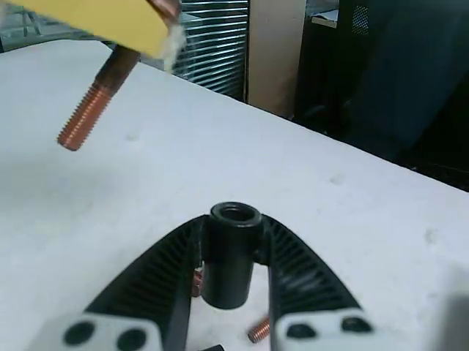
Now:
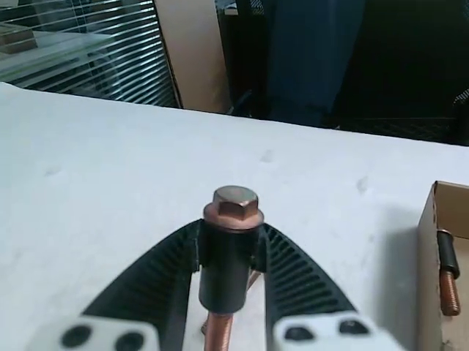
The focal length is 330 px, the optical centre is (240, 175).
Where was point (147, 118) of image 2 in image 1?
[226, 108]
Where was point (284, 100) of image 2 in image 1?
[362, 126]
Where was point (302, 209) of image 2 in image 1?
[365, 243]
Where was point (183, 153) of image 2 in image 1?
[255, 153]
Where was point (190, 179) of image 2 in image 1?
[259, 180]
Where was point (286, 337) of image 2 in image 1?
on the gripper
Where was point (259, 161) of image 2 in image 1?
[328, 182]
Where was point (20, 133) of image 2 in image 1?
hidden
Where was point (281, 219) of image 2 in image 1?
[343, 246]
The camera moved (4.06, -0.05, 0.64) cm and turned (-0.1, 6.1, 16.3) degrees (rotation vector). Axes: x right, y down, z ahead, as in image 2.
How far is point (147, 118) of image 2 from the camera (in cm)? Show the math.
In image 1: (226, 108)
Lens distortion: small
Without the rotation = (226, 108) rotated by (0.1, -6.1, -16.3) degrees = (172, 118)
Disparity in x = 172 − 147 = 25 px
Pixels from centre = 172 − 240 = -68 px
Depth = (focal length × move right − pixels from centre × move ahead) / disparity = (330 × 4.06 − (-68) × 0.64) / 25 = (1339.8 − (-43.52)) / 25 = 1383.32 / 25 = 55.3 cm
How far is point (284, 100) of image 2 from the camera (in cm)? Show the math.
In image 1: (362, 126)
Lens distortion: small
Without the rotation = (362, 126) rotated by (0.1, -6.1, -16.3) degrees = (306, 100)
Disparity in x = 306 − 284 = 22 px
Pixels from centre = 306 − 240 = 66 px
Depth = (focal length × move right − pixels from centre × move ahead) / disparity = (330 × 4.06 − 66 × 0.64) / 22 = (1339.8 − 42.24) / 22 = 1297.56 / 22 = 59.0 cm
